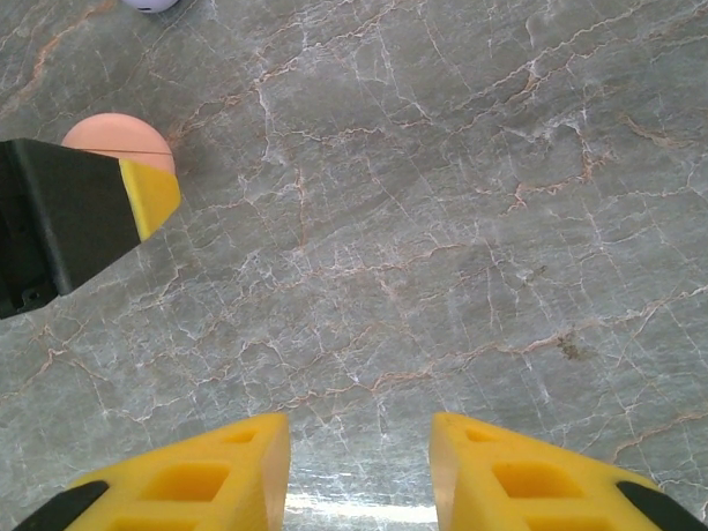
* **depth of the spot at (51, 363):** 11.1 inches
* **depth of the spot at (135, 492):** 2.4 inches
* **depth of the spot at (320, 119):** 9.2 inches
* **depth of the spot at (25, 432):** 11.3 inches
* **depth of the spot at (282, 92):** 9.5 inches
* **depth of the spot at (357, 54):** 9.0 inches
